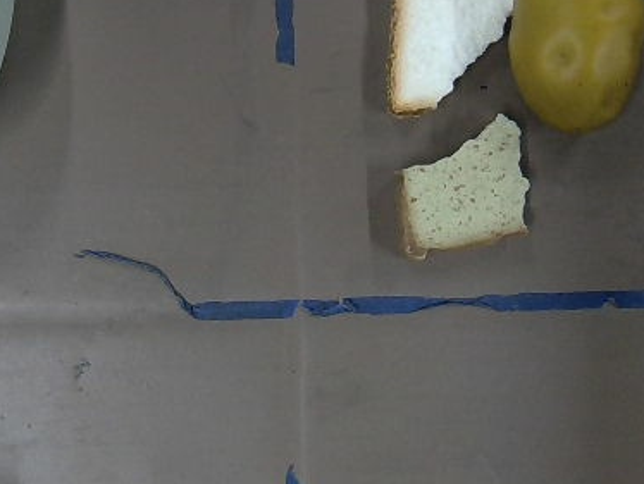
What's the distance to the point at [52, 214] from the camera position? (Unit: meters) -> About 0.433 m.
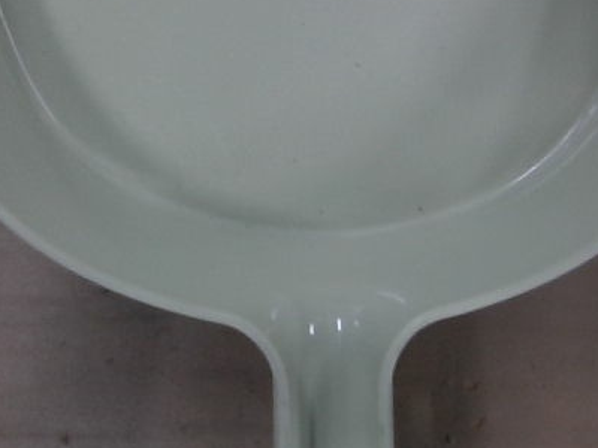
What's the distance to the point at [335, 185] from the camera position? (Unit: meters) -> About 0.228 m.
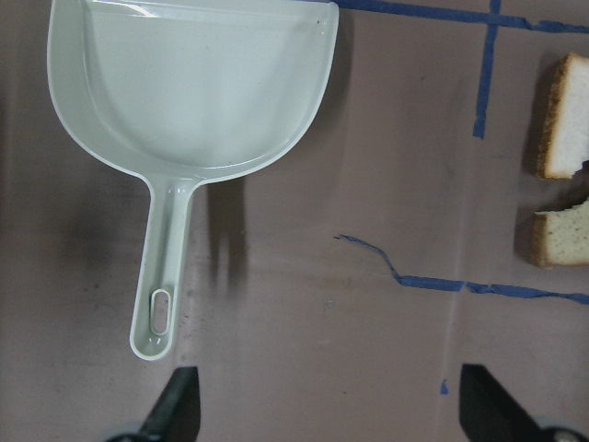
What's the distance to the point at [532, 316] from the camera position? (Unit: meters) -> About 0.393 m.
